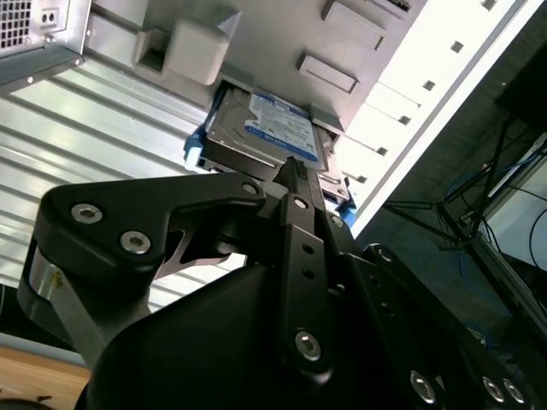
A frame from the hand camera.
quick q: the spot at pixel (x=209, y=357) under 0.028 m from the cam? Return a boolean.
False
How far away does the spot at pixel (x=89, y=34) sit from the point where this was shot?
Roughly 0.308 m.
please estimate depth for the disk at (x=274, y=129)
Roughly 0.256 m.
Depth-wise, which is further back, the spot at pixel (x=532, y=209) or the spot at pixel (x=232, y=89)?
The spot at pixel (x=532, y=209).
